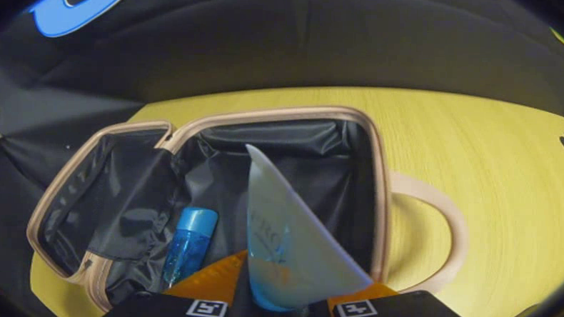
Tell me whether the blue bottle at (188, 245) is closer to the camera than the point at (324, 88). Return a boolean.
true
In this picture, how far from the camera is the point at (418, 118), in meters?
0.274 meters
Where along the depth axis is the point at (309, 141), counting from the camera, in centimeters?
23.4 centimeters
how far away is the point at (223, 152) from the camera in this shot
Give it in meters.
0.275 meters
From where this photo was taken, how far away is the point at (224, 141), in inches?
10.4 inches
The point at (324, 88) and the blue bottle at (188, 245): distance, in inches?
13.7 inches
